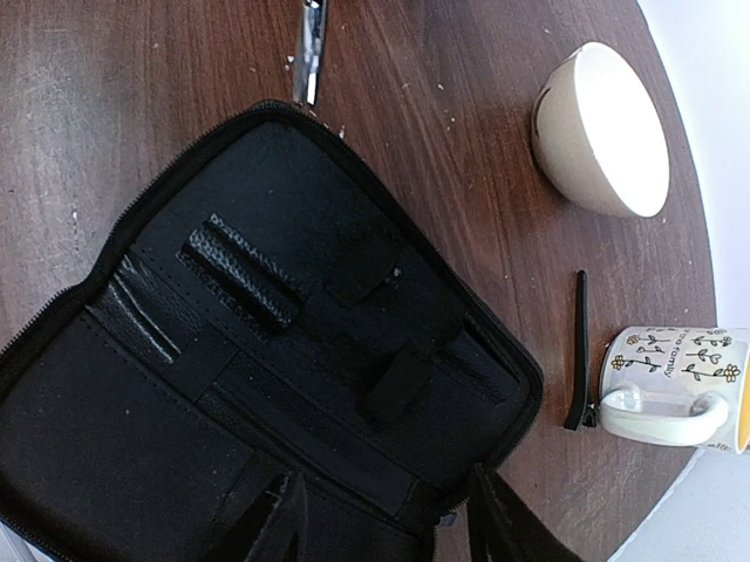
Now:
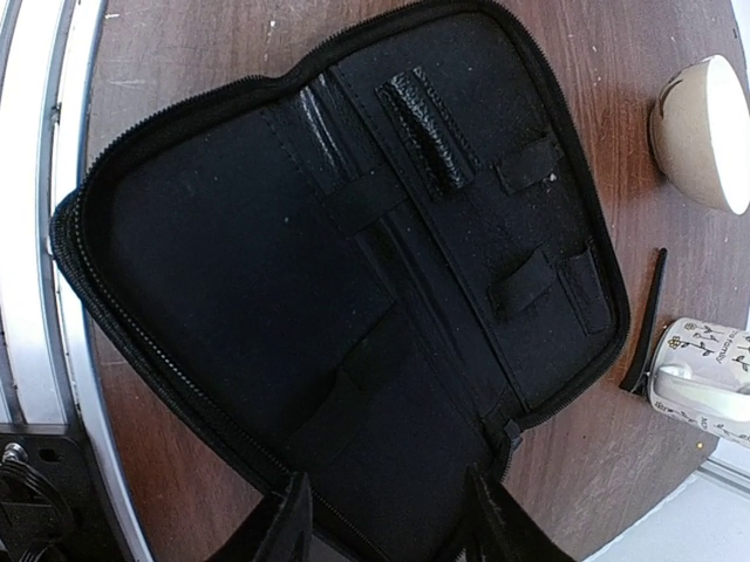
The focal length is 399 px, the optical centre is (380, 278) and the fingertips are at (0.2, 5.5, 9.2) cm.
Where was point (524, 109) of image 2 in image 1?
[344, 210]
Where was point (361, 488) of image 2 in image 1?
out of view
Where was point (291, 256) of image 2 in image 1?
[142, 441]
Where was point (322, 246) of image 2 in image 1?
[168, 423]
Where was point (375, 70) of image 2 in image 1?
[172, 234]
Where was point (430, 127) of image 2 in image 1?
[240, 274]
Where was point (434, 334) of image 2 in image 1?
[307, 464]
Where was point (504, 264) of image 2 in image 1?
[365, 376]
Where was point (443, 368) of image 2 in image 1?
[329, 489]
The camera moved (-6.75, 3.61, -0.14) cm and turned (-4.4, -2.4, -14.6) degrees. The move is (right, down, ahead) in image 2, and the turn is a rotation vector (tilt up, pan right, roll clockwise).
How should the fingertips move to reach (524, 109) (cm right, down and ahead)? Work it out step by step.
Same point in image 1: (344, 210)
Lens distortion: too large to triangulate
Depth ≈ 17.1 cm
Right of the camera ≈ 6.9 cm
Down from the camera ≈ -8.1 cm
Offset = (right, down, depth) - fingertips = (6.9, -8.1, 17.1) - (0.2, 5.5, 9.2) = (6.7, -13.6, 7.9) cm
Would the fingertips close on that exact spot? no
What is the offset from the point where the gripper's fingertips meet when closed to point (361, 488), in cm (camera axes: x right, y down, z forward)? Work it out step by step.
Same point in image 1: out of view, so can't triangulate
Depth ≈ 15.9 cm
Right of the camera ≈ -0.9 cm
Down from the camera ≈ 9.3 cm
Offset = (right, down, depth) - fingertips = (-0.9, 9.3, 15.9) - (0.2, 5.5, 9.2) = (-1.1, 3.8, 6.7) cm
Would the fingertips close on that exact spot? no
